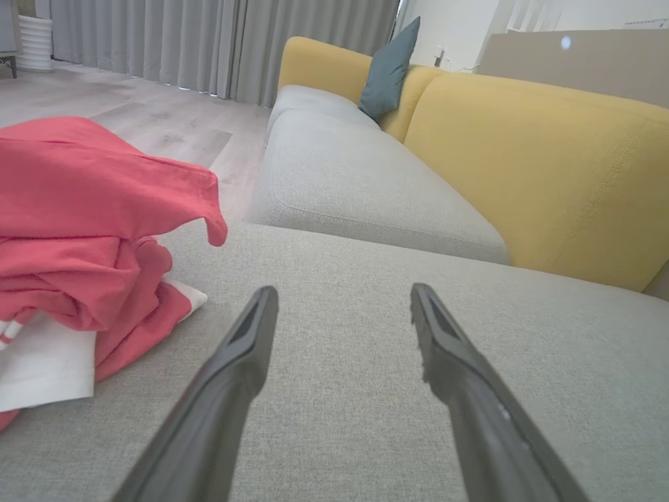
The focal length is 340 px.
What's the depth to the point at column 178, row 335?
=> Maybe 10.1 in.
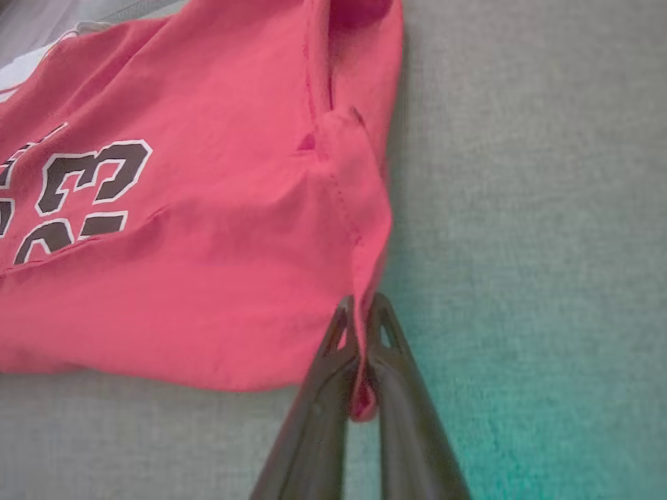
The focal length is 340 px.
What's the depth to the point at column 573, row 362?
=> Maybe 3.9 in.
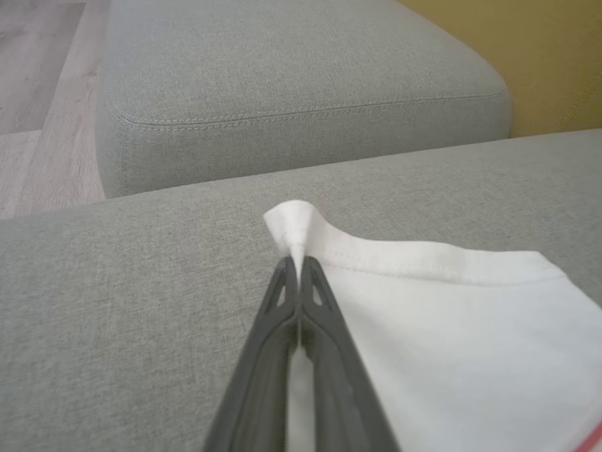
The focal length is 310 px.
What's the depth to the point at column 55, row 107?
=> Maybe 35.4 in.
